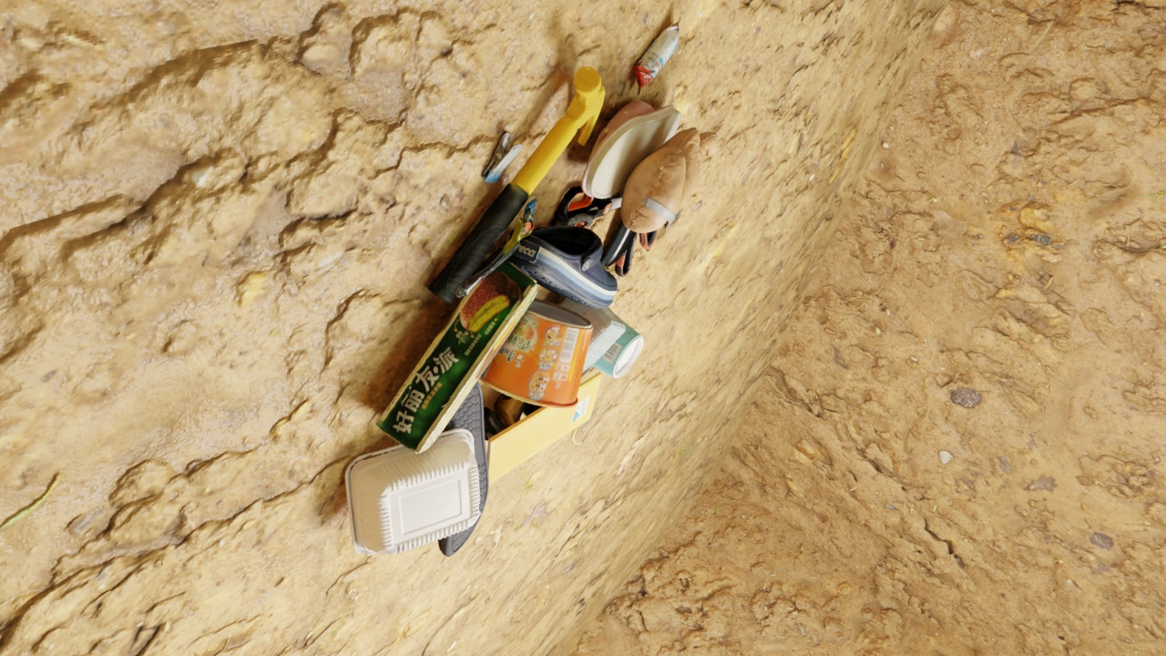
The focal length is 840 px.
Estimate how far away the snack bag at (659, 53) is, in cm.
108.2
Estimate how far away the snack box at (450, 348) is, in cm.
99.2
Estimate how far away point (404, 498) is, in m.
1.015
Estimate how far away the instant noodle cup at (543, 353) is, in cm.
112.2
